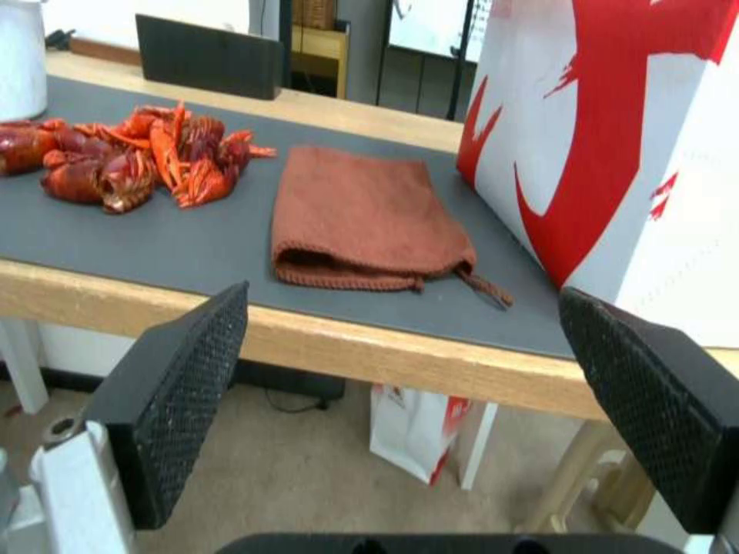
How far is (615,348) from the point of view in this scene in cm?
9.6

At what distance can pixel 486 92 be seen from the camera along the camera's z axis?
395 mm

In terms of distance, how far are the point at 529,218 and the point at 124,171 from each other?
316mm

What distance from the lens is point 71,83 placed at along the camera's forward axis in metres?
0.54

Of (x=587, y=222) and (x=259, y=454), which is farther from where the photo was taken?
(x=259, y=454)

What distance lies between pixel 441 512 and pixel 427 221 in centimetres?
89.0

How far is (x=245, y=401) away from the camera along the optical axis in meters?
1.19

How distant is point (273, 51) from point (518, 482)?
1091 mm

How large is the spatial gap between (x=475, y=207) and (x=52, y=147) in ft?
1.28

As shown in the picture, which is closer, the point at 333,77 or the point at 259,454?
the point at 259,454

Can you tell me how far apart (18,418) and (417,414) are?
43.64 inches

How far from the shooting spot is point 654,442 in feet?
0.28

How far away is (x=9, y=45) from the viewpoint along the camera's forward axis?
14.40 inches

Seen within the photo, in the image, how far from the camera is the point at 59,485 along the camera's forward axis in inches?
2.36

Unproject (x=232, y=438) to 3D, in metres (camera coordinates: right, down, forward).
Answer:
(-0.407, 0.352, 1.094)

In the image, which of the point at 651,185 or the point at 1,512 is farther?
the point at 651,185

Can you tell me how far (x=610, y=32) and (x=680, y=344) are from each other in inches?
8.56

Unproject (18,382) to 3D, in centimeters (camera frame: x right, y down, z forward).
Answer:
(-95.6, 21.3, 101.0)

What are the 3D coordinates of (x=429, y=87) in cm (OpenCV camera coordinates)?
(42.5, -104.6, 272.3)

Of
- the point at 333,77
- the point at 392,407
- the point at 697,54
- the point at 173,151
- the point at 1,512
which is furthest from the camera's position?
the point at 333,77

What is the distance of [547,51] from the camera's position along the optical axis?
29.6 cm

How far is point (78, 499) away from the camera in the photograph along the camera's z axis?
0.06 meters

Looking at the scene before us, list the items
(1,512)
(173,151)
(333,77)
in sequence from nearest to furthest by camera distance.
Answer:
(1,512) < (173,151) < (333,77)
